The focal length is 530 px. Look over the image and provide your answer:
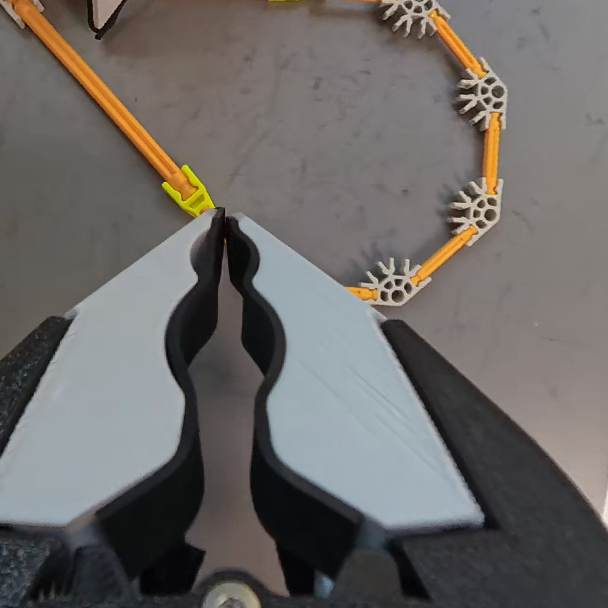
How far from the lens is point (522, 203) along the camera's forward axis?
0.175 metres

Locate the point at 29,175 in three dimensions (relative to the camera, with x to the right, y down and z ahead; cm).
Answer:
(-8.9, -4.1, 15.5)

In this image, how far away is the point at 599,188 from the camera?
0.584 ft

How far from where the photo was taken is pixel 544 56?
0.175 m

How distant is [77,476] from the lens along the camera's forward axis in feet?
0.220

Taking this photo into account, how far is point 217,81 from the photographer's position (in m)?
0.163

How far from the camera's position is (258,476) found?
76 mm

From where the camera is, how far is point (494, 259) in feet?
0.572

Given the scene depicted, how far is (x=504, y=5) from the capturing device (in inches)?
6.83

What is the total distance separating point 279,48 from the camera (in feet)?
0.541

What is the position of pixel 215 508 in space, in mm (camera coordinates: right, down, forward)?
(-29, 62, 164)
